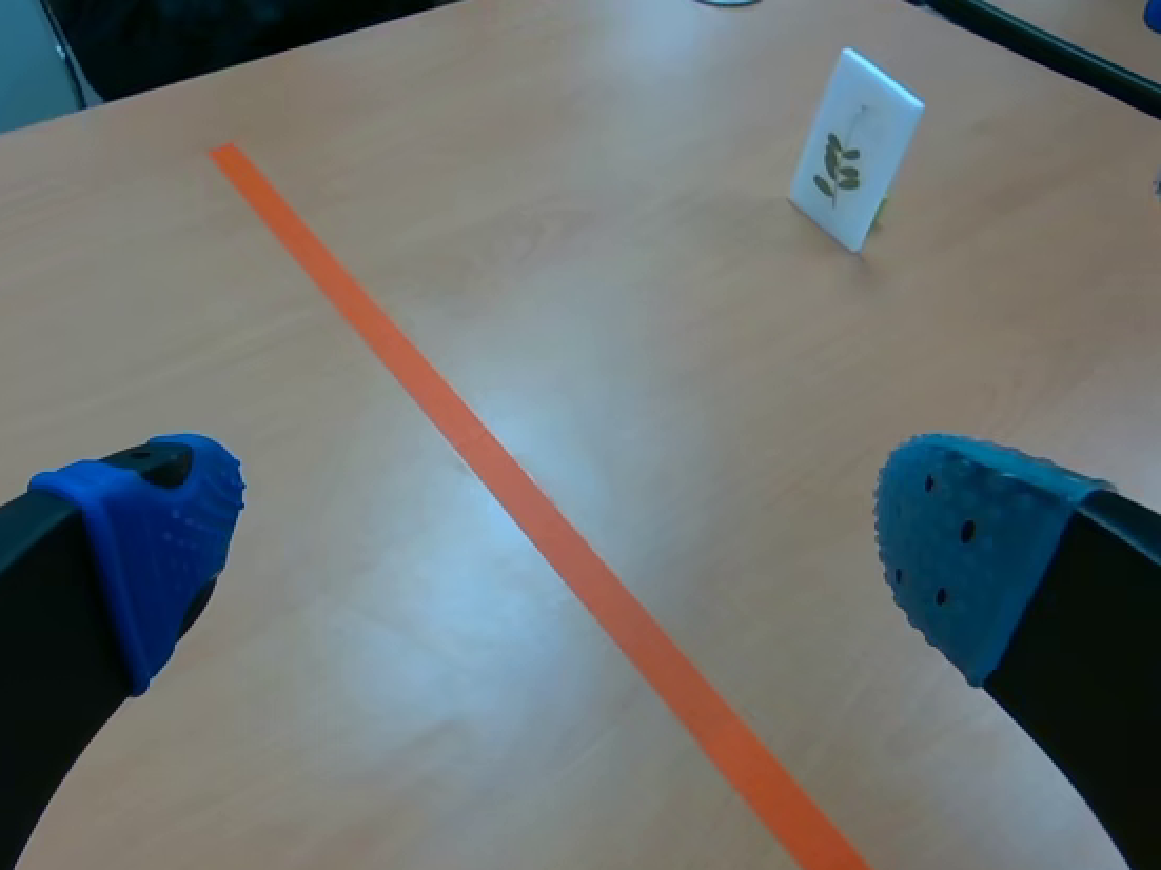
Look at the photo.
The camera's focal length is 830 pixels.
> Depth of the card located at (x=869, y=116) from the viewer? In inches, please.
Around 17.6 in.
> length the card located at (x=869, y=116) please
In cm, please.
Around 8.7 cm.
